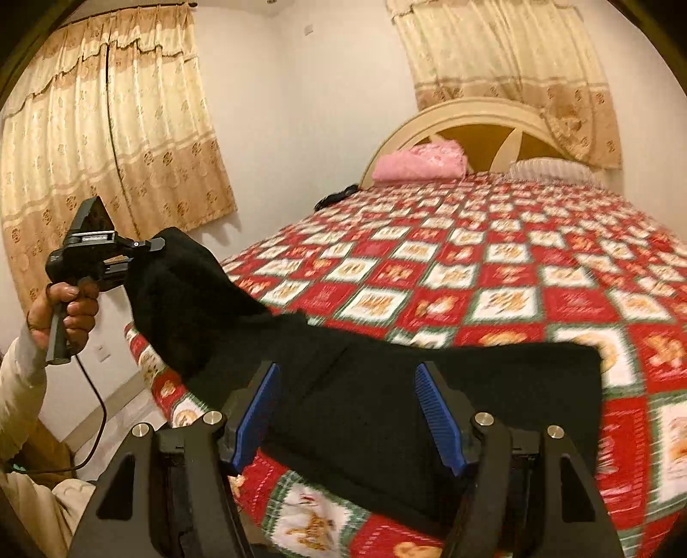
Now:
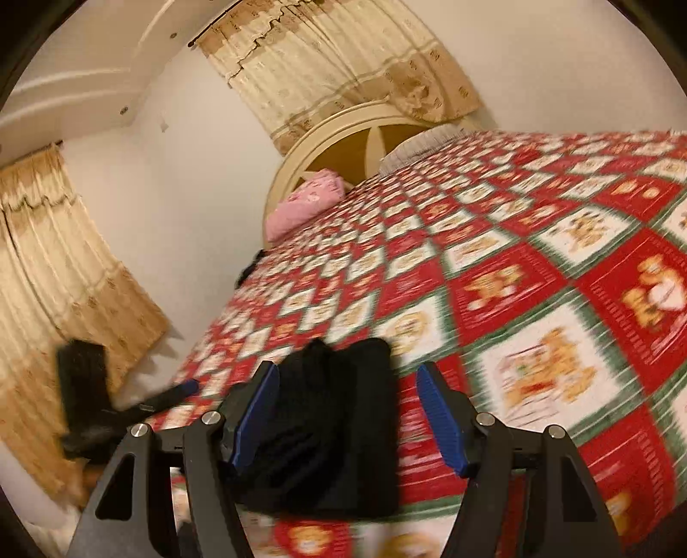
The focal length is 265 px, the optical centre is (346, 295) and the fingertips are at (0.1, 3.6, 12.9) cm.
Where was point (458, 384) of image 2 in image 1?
[642, 427]
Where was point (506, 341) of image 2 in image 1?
[678, 404]
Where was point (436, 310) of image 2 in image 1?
[621, 345]
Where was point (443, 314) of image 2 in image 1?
[630, 353]
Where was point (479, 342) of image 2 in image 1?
[660, 395]
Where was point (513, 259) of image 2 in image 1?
[678, 337]
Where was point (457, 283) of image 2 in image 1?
[635, 329]
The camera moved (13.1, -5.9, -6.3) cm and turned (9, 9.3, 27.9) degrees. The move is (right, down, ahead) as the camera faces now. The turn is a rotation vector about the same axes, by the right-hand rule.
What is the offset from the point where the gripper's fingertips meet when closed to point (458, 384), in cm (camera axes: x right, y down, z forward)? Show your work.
Match in image 1: (642, 427)
Lens distortion: too large to triangulate
Depth ~ 15.3 cm
Right of the camera ~ 7.3 cm
Down from the camera ~ 5.8 cm
Offset = (right, down, depth) - fingertips = (7.3, 5.8, 15.3) - (0.1, 3.6, 12.9) = (7.2, 2.2, 2.4) cm
Between the fingers? no
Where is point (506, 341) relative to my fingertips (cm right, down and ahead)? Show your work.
Match in image 1: (678, 404)
Lens distortion: too large to triangulate
Depth ~ 14.7 cm
Right of the camera ~ 10.4 cm
Down from the camera ~ 3.0 cm
Offset = (right, down, depth) - fingertips = (10.4, 3.0, 14.7) - (0.1, 3.6, 12.9) = (10.3, -0.6, 1.8) cm
Between the fingers? no
